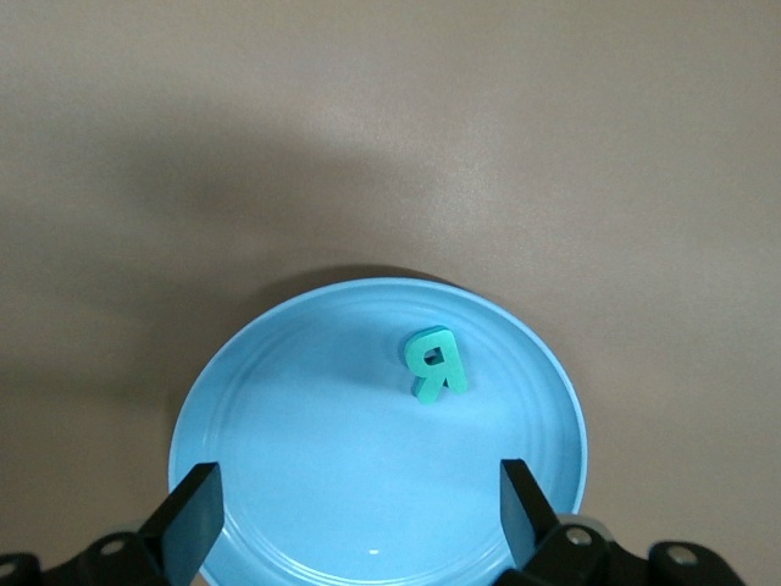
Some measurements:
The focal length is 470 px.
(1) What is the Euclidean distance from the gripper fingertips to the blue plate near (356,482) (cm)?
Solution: About 8.7 centimeters
